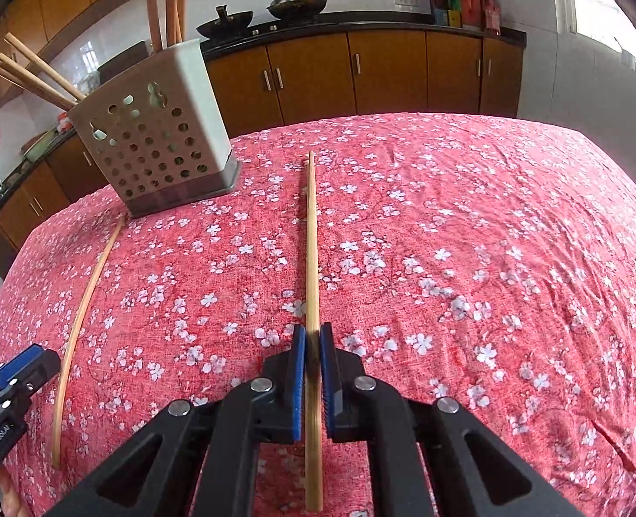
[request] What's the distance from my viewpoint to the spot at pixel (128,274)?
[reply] 17.6 cm
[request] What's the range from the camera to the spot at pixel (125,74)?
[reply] 12.1 cm
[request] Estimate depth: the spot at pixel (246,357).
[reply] 12.4 cm
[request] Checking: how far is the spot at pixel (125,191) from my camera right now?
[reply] 20.8 cm
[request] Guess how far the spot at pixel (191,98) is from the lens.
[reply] 15.5 cm
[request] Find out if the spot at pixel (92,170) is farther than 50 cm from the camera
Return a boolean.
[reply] True
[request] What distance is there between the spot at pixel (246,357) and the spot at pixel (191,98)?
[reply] 17.9 cm
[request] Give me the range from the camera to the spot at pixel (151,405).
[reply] 10.8 cm
